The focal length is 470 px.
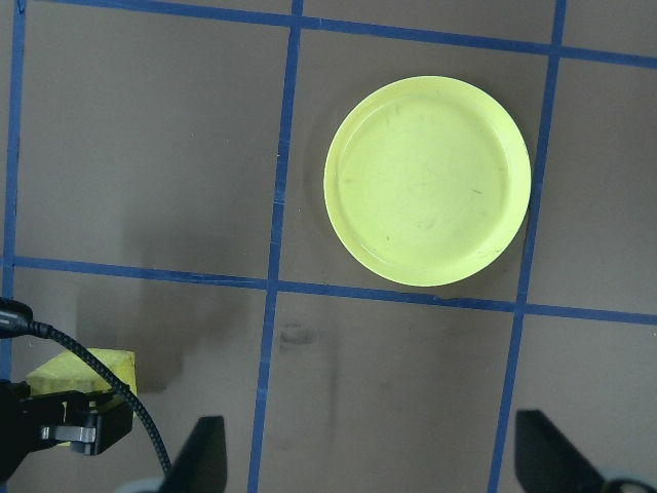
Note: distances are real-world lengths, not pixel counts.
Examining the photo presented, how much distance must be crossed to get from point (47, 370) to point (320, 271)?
233 millimetres

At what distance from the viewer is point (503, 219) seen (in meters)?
0.437

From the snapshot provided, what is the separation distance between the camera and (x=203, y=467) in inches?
4.75

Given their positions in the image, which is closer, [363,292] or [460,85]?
[460,85]

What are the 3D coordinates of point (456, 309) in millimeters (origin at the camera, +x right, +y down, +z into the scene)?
(118, 61, 454)

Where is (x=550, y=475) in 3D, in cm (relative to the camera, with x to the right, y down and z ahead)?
(5.6, 5.9, 12.2)

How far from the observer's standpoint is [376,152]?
0.432 metres

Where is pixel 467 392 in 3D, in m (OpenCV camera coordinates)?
(0.132, 0.144, 0.464)

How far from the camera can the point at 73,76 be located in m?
0.420

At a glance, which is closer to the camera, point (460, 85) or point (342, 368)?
point (460, 85)

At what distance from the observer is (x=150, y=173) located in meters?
0.432

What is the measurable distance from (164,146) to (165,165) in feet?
0.057

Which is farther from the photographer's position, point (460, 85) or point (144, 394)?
point (144, 394)

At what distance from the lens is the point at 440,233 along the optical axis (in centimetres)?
44.2

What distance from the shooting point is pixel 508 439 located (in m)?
0.471

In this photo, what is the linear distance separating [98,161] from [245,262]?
16.1 cm

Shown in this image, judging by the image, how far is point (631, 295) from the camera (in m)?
0.458

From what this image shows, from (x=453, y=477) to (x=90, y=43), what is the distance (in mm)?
531

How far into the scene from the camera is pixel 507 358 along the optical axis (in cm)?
46.1

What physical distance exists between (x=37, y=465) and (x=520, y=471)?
0.492 meters

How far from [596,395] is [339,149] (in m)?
0.350
